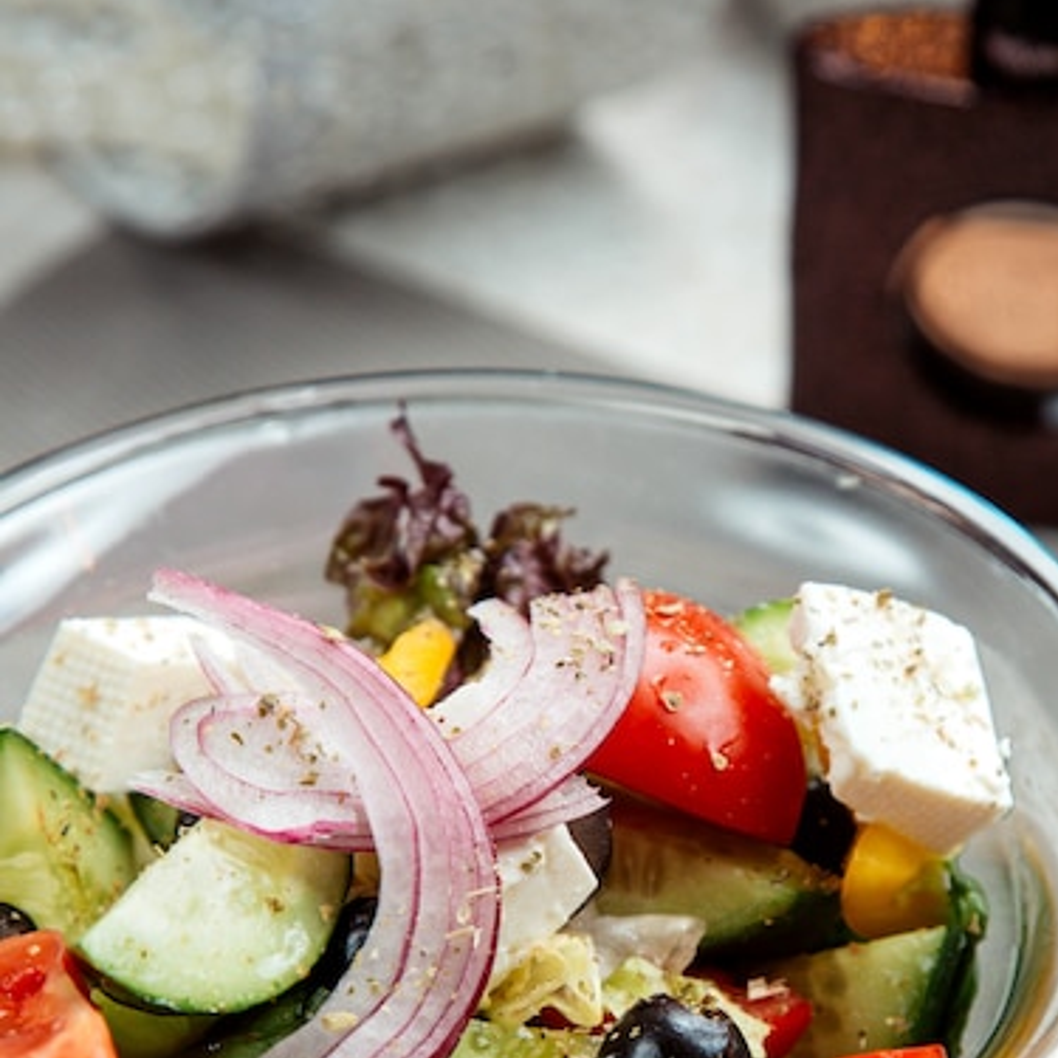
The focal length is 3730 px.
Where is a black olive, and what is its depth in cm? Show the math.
Position in the image: (672, 1045)
Edge pixels: (599, 1050), (746, 1042)
Apparent size = sqrt((746 - 599)**2 + (1050 - 1042)**2) = 147 px
Actual size ~ 1.7 cm
Distance = focal length * actual size / apparent size = 3730 * 1.7 / 147 = 43.1 cm
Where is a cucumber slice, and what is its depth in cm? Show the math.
Position in the image: (218, 921)
Edge pixels: (88, 963), (348, 876)
Apparent size = sqrt((348 - 88)**2 + (963 - 876)**2) = 274 px
Actual size ~ 3.2 cm
Distance = focal length * actual size / apparent size = 3730 * 3.2 / 274 = 43.6 cm
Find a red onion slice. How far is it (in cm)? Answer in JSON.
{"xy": [413, 864], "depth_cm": 43.3}
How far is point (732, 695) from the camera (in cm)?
46.5
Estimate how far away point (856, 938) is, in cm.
47.2
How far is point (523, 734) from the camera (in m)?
0.449
